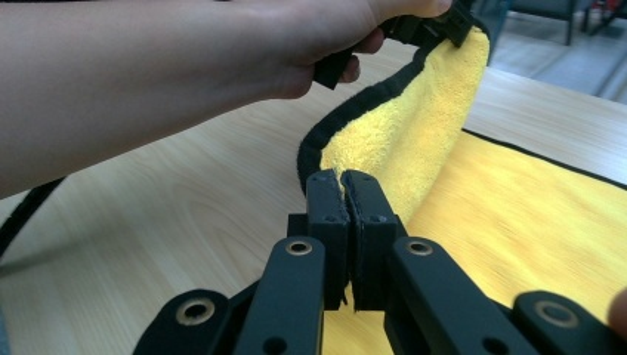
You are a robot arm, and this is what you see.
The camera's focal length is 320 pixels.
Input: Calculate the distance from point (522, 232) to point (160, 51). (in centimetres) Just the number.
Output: 25.8
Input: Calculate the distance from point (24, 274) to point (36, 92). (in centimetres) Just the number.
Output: 14.9
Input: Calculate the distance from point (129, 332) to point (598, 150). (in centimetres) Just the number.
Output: 42.3
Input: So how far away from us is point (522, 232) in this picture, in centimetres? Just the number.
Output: 23.3
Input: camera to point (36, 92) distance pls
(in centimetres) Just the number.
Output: 13.1
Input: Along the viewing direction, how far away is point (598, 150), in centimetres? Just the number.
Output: 31.4
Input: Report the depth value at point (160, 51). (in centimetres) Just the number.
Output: 14.7
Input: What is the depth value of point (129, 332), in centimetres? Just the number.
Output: 18.1
